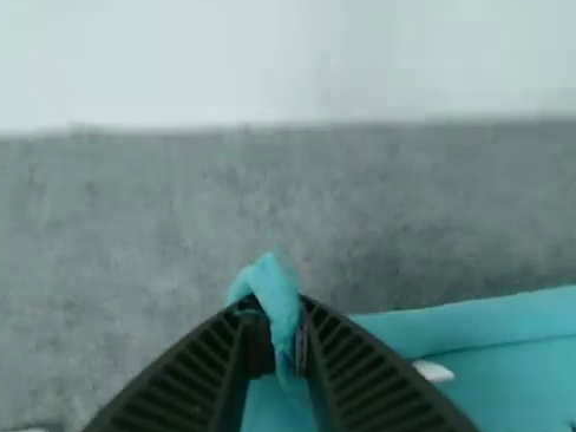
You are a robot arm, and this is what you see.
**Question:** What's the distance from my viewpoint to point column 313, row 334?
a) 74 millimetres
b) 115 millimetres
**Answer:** b

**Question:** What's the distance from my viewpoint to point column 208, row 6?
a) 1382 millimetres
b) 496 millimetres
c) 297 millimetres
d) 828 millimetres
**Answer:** c

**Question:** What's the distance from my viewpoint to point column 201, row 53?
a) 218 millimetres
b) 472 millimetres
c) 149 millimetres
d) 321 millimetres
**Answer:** d

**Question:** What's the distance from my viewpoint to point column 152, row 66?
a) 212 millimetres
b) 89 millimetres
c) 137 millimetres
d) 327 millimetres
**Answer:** d

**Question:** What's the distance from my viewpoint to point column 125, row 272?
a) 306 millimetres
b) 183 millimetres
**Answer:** a

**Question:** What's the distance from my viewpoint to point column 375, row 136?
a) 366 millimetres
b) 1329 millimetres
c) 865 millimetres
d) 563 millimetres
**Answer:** a

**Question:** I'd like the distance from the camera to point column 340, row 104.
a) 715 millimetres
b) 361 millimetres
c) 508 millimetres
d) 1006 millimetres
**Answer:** b

